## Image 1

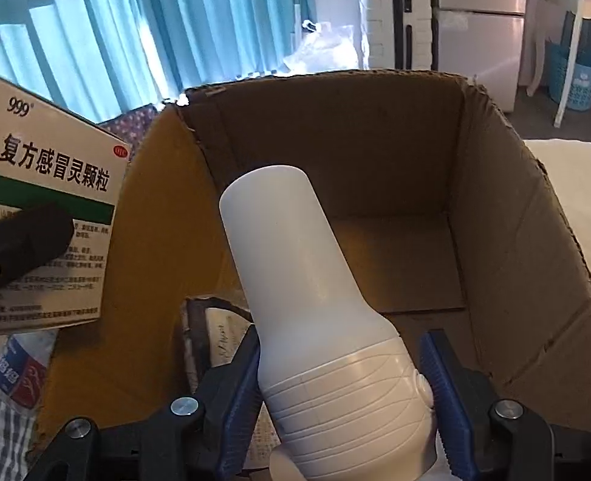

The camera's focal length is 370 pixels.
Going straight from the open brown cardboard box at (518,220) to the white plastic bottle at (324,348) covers 0.151 m.
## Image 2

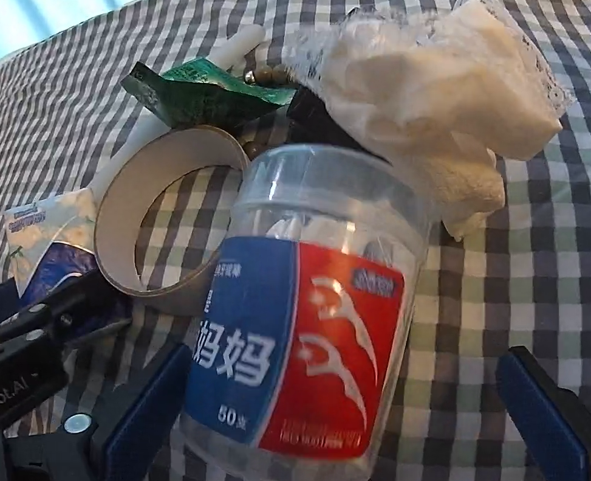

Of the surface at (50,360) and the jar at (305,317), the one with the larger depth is the surface at (50,360).
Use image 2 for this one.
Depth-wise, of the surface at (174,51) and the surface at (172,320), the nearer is the surface at (172,320).
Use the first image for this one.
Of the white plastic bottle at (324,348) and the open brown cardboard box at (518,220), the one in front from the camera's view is the white plastic bottle.
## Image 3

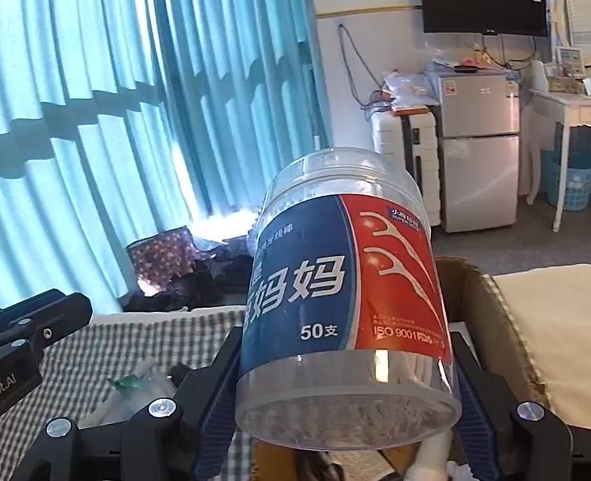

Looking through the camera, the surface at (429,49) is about 1.692 m away.
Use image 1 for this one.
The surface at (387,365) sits 0.083 m from the camera.
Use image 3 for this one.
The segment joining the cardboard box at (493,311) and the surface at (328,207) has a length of 0.307 m.
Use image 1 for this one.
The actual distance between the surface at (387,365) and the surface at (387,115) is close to 0.211 m.
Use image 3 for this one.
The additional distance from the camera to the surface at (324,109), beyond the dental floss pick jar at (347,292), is 1.870 m.
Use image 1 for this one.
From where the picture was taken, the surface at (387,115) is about 0.252 m away.
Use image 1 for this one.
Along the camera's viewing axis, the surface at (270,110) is 0.262 m out.
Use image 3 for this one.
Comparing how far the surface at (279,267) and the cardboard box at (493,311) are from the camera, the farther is the cardboard box at (493,311).
